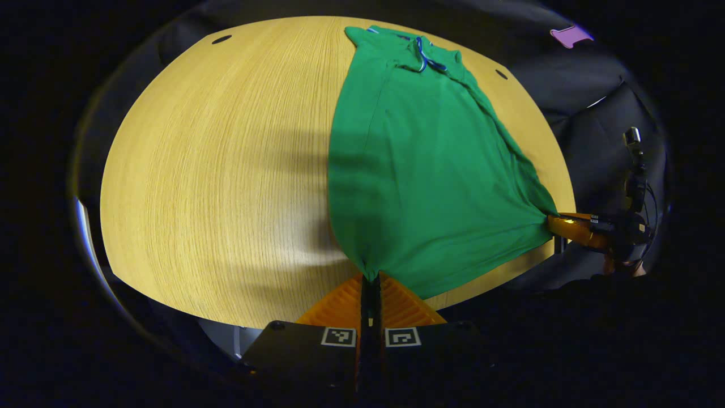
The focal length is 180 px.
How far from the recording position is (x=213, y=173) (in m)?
0.156

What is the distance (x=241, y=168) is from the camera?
16.4 centimetres

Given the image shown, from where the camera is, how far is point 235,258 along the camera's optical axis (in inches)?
5.93

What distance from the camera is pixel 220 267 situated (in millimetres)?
145

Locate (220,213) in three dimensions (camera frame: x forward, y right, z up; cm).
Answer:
(15.3, -15.2, -0.8)

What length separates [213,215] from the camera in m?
0.151

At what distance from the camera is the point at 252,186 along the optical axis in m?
0.165

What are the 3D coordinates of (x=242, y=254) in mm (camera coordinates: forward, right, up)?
(153, -122, -56)

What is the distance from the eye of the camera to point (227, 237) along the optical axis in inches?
5.97

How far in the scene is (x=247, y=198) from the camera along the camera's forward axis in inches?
6.38

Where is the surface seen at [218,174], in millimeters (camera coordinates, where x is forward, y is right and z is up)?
(158, -163, 42)

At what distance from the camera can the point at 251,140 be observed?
17.0 centimetres
